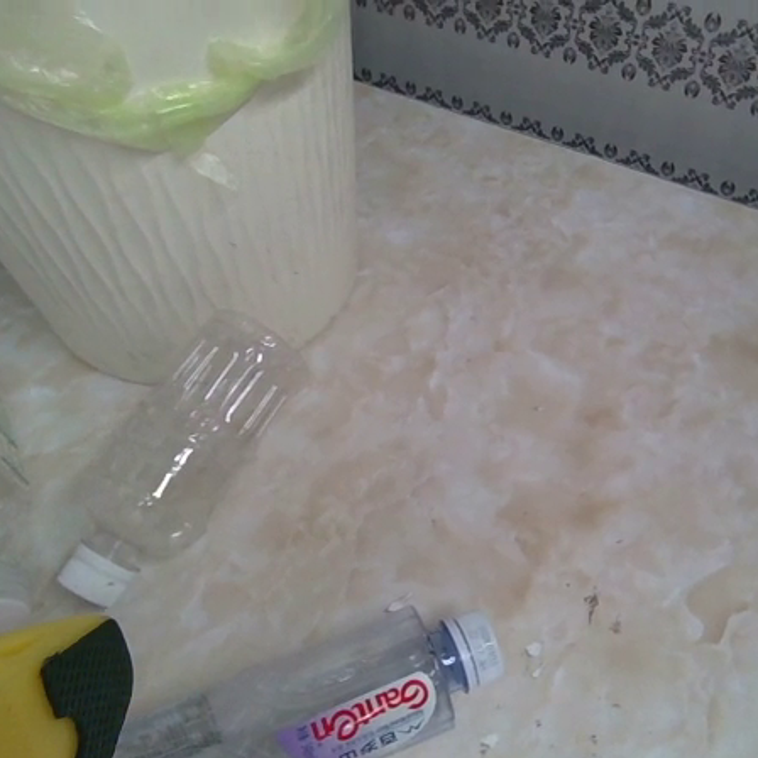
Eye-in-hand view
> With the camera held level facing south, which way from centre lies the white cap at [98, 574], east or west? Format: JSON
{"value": "east"}
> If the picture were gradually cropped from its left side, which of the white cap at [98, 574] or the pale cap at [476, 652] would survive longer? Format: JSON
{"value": "the pale cap"}
